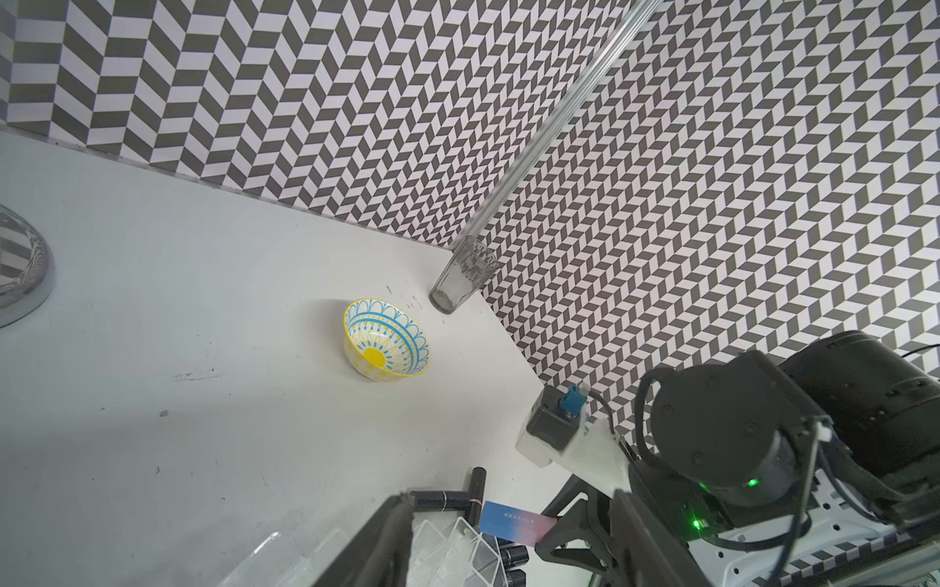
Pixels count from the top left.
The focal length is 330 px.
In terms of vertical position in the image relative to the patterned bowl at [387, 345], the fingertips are further down.
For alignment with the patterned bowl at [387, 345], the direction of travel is left.
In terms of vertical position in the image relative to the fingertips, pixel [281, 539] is further down.
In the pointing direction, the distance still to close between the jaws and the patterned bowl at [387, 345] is 34.5 centimeters.
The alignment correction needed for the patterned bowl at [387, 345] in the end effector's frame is 16.2 centimeters to the left and 16.5 centimeters down.
